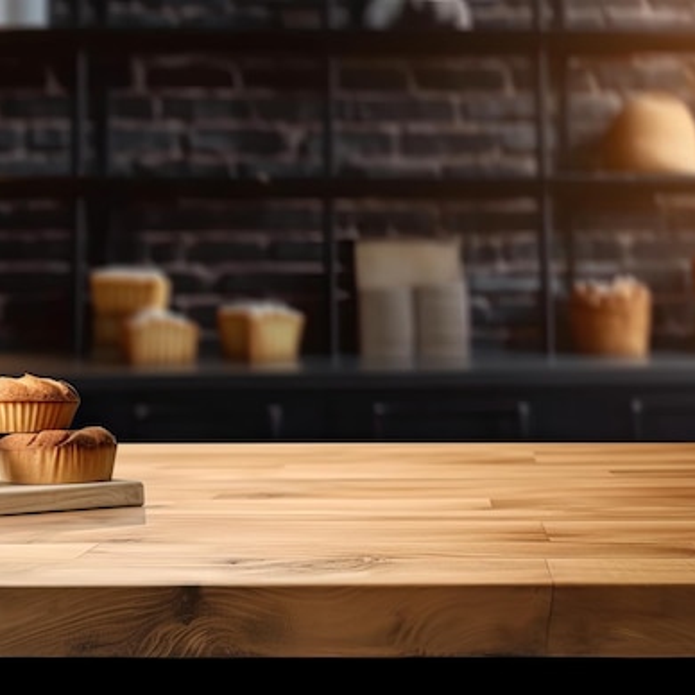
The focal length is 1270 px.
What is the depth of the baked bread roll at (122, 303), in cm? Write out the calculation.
Edges: (123, 265), (123, 355)
Real span ≈ 24.2 cm
Apparent span = 355 - 265 = 90 px
Distance = focal length * real span / apparent span = 1270 * 24.2 / 90 = 341.5 cm
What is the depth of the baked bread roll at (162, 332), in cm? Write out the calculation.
Edges: (125, 336), (199, 336)
Real span ≈ 19.0 cm
Apparent span = 199 - 125 = 74 px
Distance = focal length * real span / apparent span = 1270 * 19.0 / 74 = 326.1 cm
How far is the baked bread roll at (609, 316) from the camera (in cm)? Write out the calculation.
Edges: (567, 316), (651, 316)
Real span ≈ 23.1 cm
Apparent span = 651 - 567 = 84 px
Distance = focal length * real span / apparent span = 1270 * 23.1 / 84 = 349.2 cm
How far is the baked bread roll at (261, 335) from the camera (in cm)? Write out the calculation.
Edges: (217, 325), (304, 325)
Real span ≈ 23.0 cm
Apparent span = 304 - 217 = 87 px
Distance = focal length * real span / apparent span = 1270 * 23.0 / 87 = 335.7 cm
